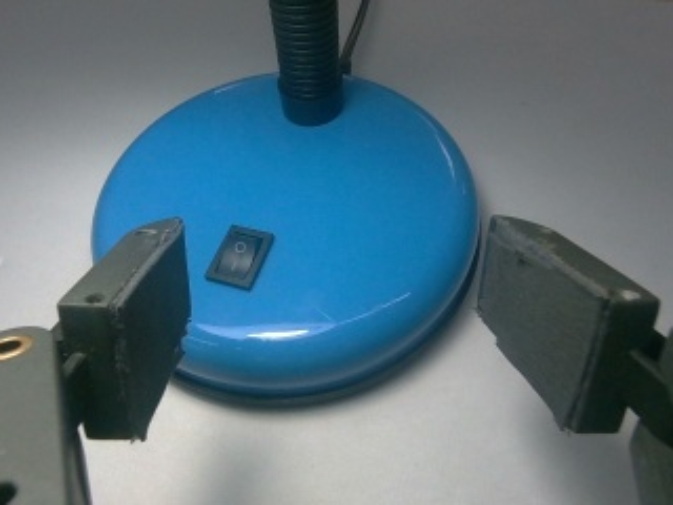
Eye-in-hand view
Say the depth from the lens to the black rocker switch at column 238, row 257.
14.2 centimetres.
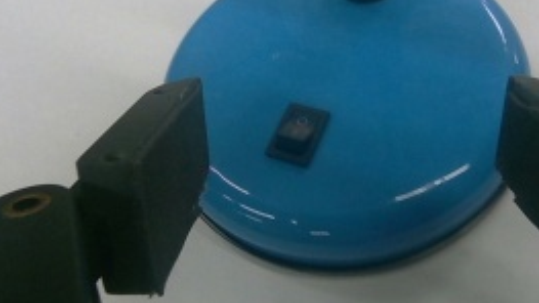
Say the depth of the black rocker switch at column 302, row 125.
14.8 centimetres.
